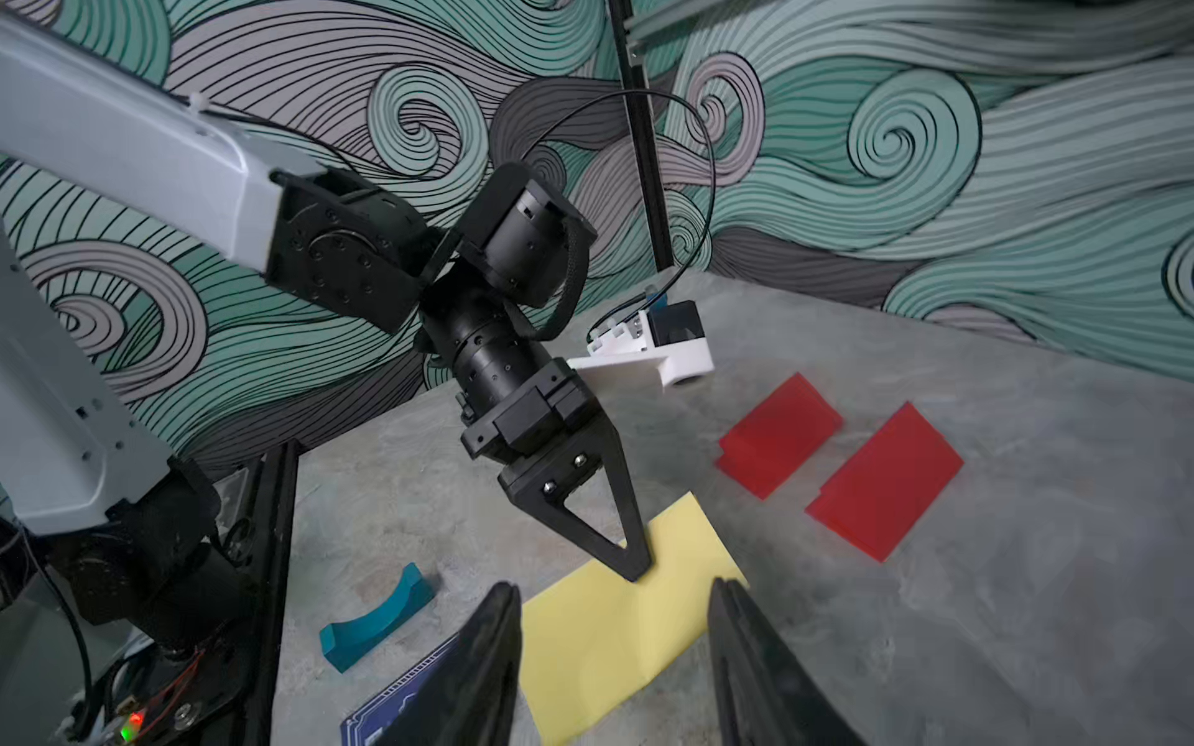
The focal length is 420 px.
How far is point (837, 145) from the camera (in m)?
0.536
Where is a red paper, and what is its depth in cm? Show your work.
Position in the image: (893, 477)
Edges: (843, 536), (933, 427)
Apparent span = √((933 − 843)² + (536 − 427)²) = 141 px
Actual span ≈ 11.5 cm
Depth = focal length × actual span / apparent span = 420 × 11.5 / 141 = 34.3 cm
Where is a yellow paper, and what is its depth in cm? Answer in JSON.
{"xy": [607, 630], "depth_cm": 20.4}
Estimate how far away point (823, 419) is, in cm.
39.4
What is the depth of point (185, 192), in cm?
20.9
